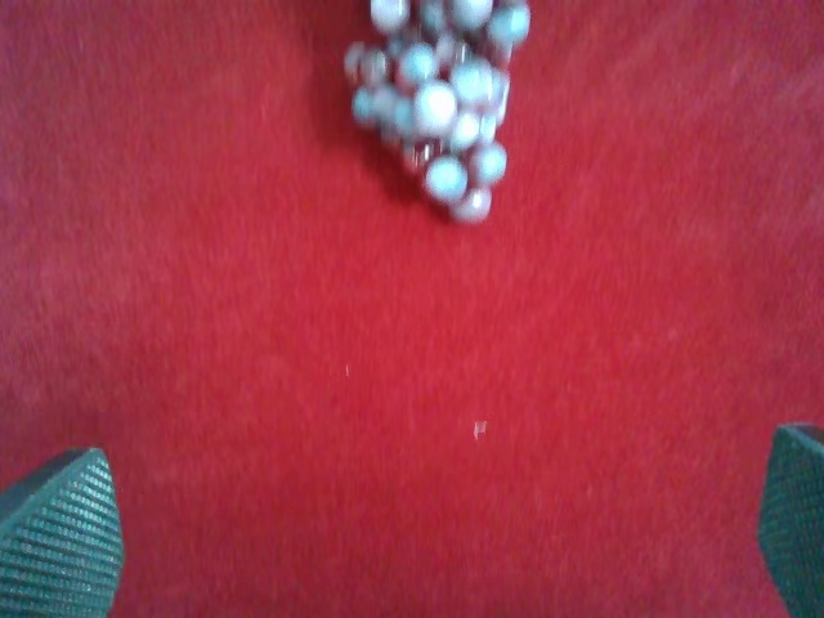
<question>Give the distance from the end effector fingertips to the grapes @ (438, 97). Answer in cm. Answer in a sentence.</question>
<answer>The gap from the gripper tips to the grapes @ (438, 97) is around 21.7 cm.</answer>
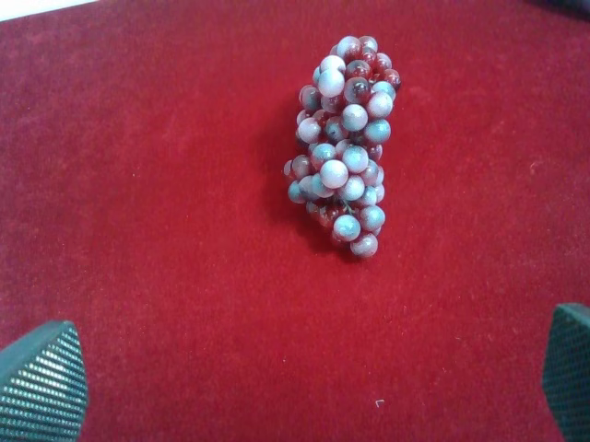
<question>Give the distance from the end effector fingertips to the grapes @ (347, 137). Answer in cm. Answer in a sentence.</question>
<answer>The gap from the gripper tips to the grapes @ (347, 137) is around 28.8 cm.</answer>
